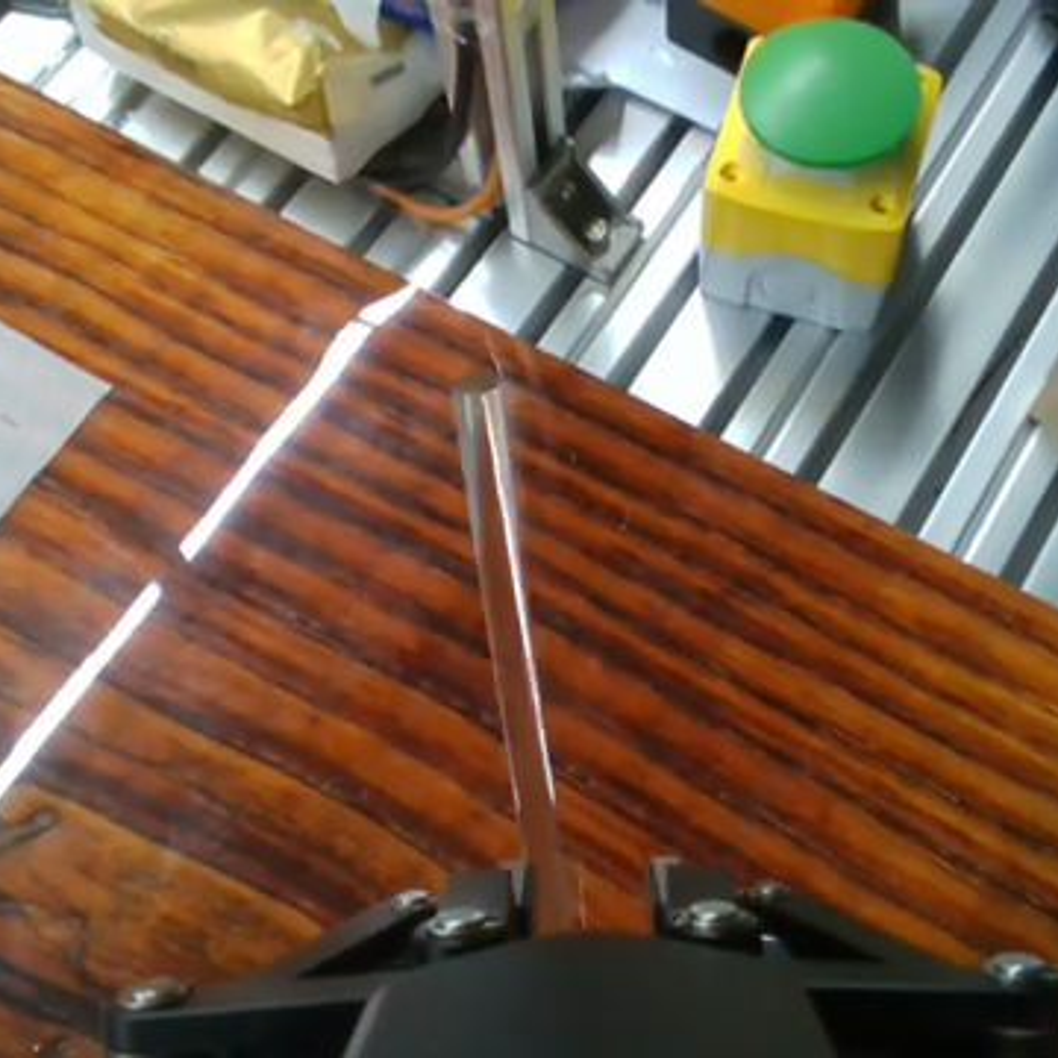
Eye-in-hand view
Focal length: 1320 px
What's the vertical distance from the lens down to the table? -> 17.0 inches
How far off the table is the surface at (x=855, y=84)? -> 3.3 inches
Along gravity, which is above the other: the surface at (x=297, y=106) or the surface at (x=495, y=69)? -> The surface at (x=495, y=69)
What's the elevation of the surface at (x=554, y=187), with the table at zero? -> 1.1 inches
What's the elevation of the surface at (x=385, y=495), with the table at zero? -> 0.0 inches
